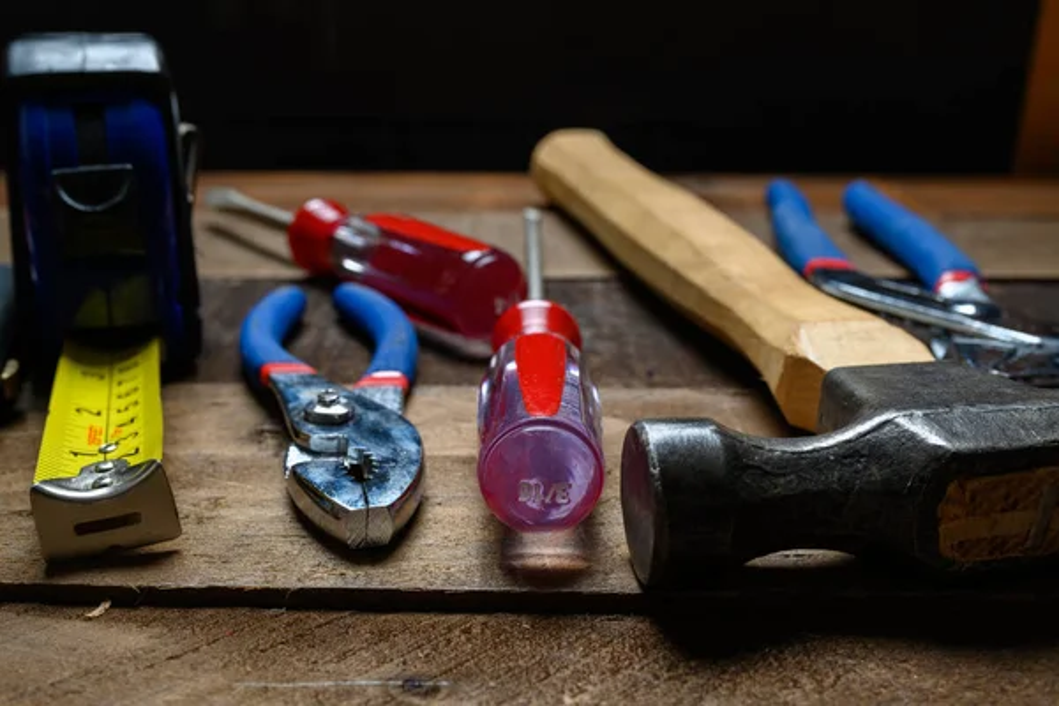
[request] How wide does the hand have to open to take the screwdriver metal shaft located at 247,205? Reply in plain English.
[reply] I'd estimate 0.5 cm.
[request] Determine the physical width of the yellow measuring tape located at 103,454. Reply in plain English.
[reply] Best guess: 2.7 cm.
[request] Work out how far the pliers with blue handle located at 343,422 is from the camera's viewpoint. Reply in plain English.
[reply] 42.7 cm from the camera.
